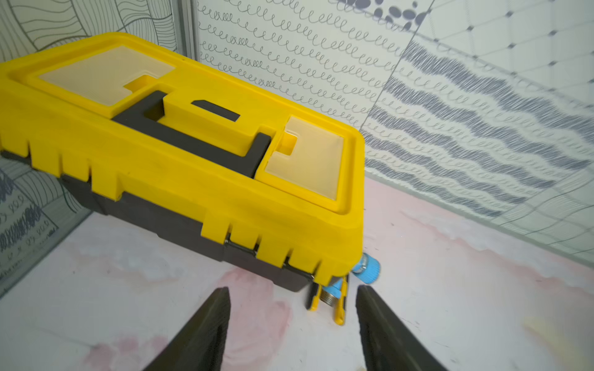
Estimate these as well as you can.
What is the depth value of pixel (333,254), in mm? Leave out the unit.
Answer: 172
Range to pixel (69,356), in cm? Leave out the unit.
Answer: 20.1
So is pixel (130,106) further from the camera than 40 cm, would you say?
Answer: no
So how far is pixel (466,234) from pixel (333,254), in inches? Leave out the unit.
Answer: 17.7
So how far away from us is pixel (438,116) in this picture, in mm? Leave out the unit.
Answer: 406
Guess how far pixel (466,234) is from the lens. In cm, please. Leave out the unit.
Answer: 45.3
